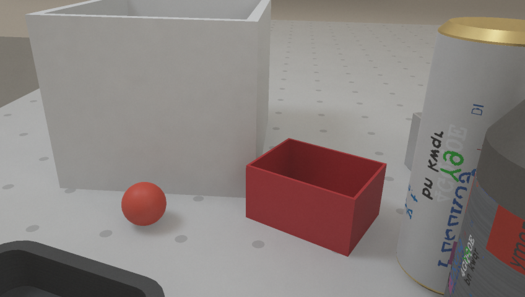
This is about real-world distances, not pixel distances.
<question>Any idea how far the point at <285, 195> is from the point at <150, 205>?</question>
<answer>~8 cm</answer>
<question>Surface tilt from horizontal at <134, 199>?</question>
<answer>~49 degrees</answer>
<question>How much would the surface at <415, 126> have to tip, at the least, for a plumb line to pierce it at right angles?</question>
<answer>~90 degrees</answer>
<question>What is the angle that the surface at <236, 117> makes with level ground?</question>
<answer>~90 degrees</answer>
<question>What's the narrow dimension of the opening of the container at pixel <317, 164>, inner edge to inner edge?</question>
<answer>~5 cm</answer>
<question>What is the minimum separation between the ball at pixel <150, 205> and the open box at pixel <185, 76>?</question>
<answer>~2 cm</answer>
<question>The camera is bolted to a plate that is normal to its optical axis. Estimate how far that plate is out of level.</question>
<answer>~66 degrees</answer>
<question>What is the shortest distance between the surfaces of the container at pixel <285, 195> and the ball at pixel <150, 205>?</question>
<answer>~5 cm</answer>
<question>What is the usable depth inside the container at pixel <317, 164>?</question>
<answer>~4 cm</answer>
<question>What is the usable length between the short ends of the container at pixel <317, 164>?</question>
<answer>~7 cm</answer>
